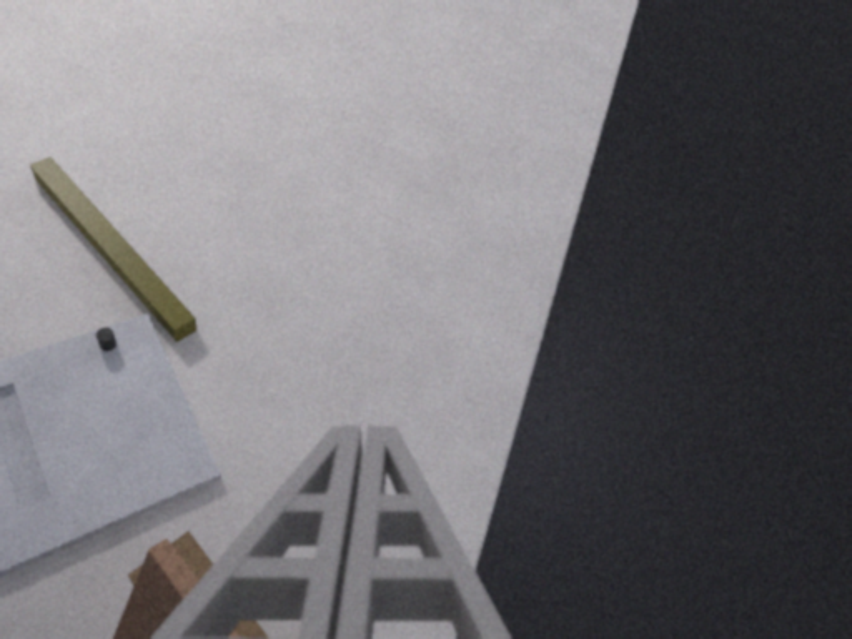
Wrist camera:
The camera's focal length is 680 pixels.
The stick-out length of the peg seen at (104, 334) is 1.5 centimeters.
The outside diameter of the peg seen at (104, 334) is 1.3 centimeters.
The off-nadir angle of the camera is 36°.
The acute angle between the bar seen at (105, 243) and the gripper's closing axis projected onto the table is 45°.
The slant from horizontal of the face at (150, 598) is 69°.
